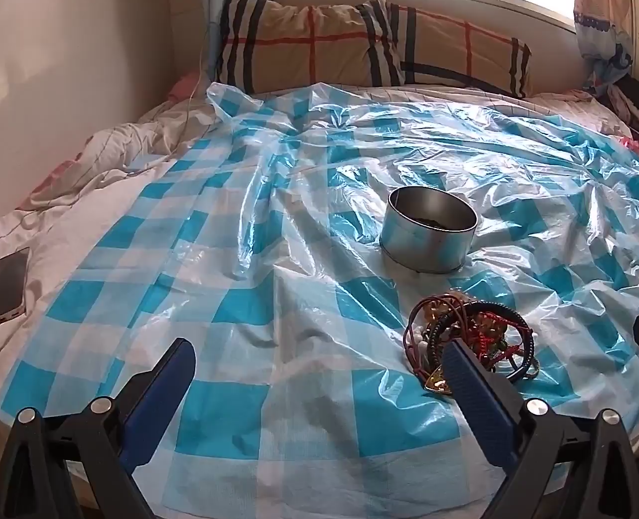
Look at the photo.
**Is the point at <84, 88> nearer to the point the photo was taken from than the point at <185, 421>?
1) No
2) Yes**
1)

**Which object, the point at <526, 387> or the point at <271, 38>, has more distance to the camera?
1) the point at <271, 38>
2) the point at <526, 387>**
1)

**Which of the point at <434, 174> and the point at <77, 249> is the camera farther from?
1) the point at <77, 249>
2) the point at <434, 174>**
2)

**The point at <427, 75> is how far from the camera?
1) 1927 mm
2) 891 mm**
2)

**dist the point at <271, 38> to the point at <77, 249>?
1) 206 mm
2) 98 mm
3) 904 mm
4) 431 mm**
3)

